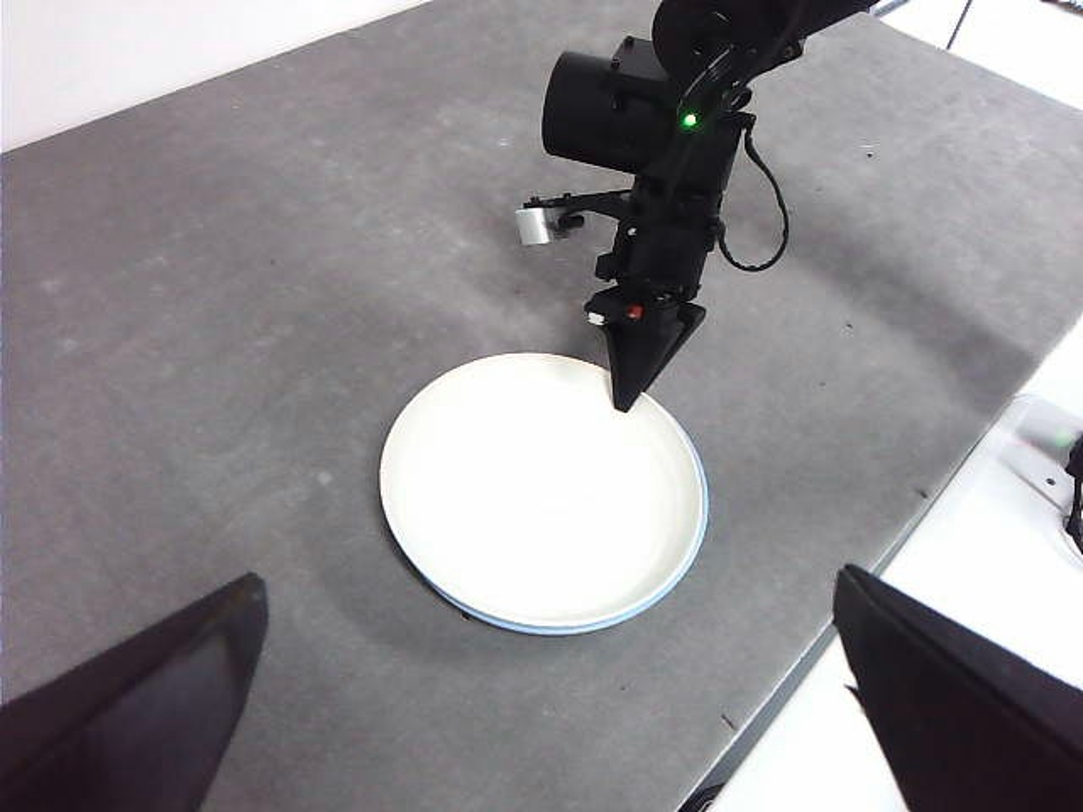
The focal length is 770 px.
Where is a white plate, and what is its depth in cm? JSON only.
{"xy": [547, 508], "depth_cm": 48.7}
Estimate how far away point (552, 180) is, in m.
0.726
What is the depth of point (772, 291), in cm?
64.7
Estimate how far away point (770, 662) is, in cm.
44.8
